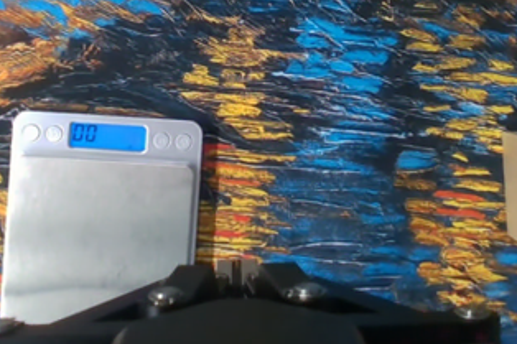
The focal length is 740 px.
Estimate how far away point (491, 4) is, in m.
0.42
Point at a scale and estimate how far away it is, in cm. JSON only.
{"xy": [101, 232], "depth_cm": 40.7}
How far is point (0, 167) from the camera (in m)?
0.42
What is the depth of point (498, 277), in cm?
42.1
